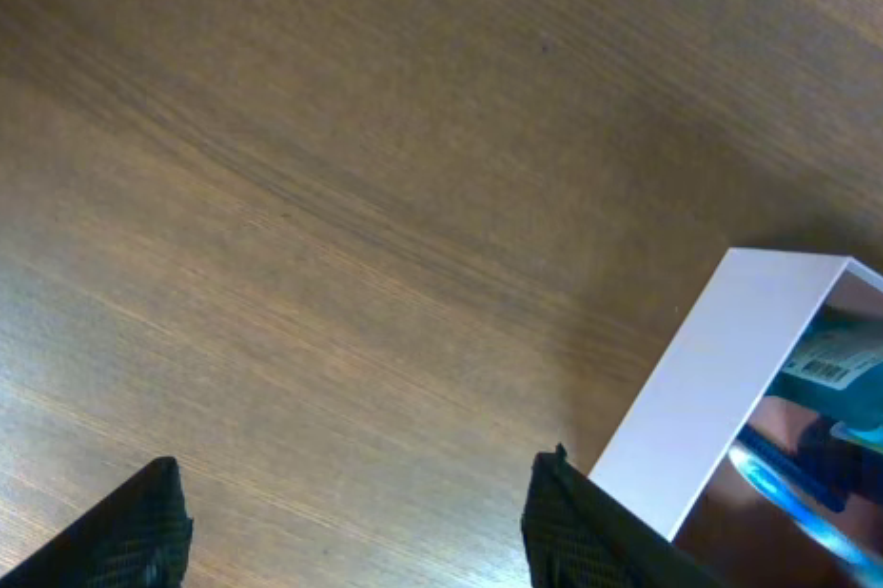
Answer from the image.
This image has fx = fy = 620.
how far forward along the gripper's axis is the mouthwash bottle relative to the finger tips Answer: 18.7 centimeters.
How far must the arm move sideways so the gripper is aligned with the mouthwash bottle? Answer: Right: 25.9 centimeters.
